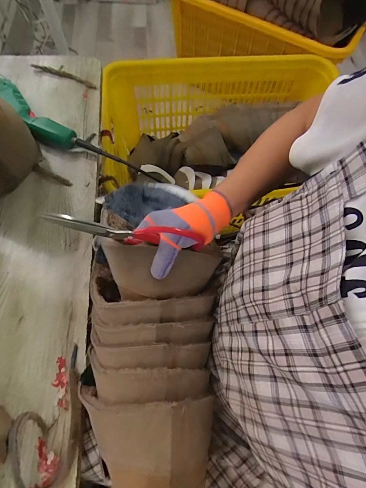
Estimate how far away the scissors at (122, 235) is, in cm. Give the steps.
Edges: (42, 217), (203, 236)
Actual size parallel to the image plane ≈ 18.6 cm
Size in pixels = √((203 − 42)² + (236 − 217)²) = 162 px
Focal length ≈ 270 px
Depth = focal length × actual size / size in pixels = 270 × 18.6 / 162 = 31.0 cm
